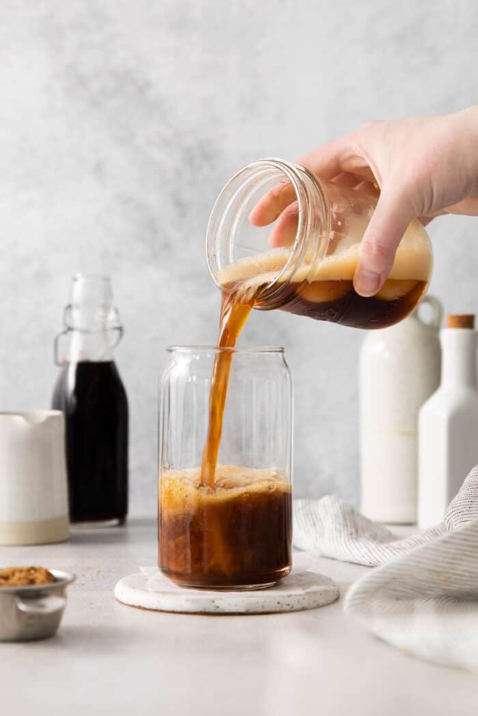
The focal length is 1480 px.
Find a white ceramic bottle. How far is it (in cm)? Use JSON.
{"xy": [396, 412], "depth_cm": 116.6}
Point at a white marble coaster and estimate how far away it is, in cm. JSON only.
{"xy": [231, 602], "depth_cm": 79.5}
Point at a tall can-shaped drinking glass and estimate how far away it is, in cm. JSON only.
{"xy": [242, 475], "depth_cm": 81.9}
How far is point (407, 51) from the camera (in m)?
1.352
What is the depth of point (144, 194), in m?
1.373
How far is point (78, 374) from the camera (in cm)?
114.2
